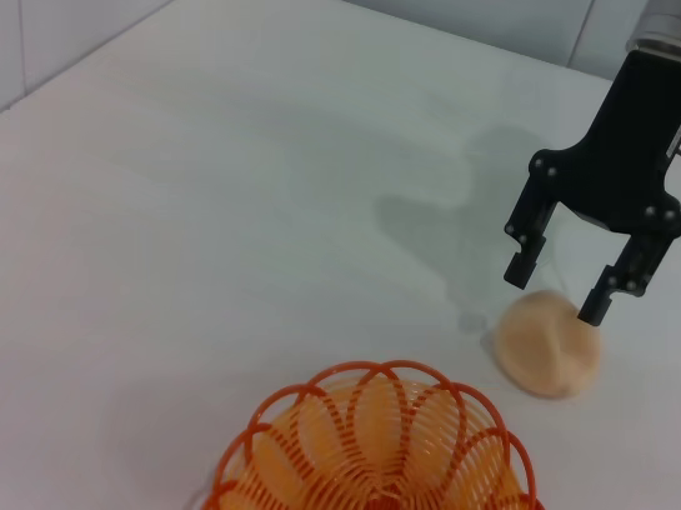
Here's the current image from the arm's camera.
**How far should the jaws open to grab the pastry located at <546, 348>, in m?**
0.064 metres

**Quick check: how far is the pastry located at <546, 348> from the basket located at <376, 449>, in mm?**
124 millimetres

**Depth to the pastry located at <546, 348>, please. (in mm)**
439 millimetres

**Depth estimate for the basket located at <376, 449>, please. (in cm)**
37.0 centimetres

